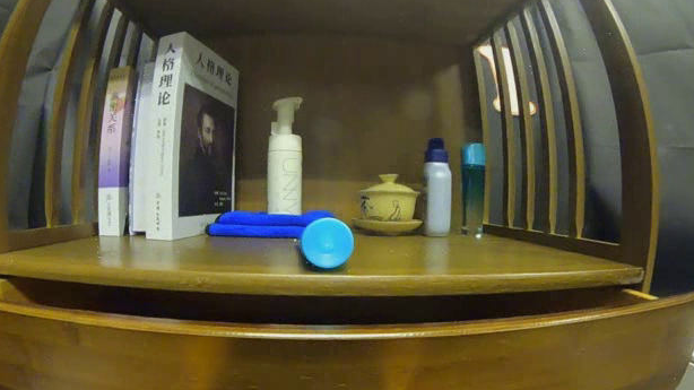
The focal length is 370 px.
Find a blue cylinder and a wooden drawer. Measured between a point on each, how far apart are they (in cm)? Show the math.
Blue cylinder: at (327, 242), depth ≈ 22.4 cm
Wooden drawer: at (107, 373), depth ≈ 14.3 cm
Offset in the image plane ≈ 12.4 cm
Depth offset = 22.4 − 14.3 = 8.1 cm
Straight-line distance = √(offset in the image plane² + depth offset²) = √(12.4² + 8.1²) = 14.8 cm
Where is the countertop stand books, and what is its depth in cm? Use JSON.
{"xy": [182, 135], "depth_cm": 36.3}
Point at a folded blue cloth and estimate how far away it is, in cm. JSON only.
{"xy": [260, 221], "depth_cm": 40.4}
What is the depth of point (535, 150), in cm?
38.5
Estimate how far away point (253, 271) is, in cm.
21.9
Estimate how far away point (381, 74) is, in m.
0.52
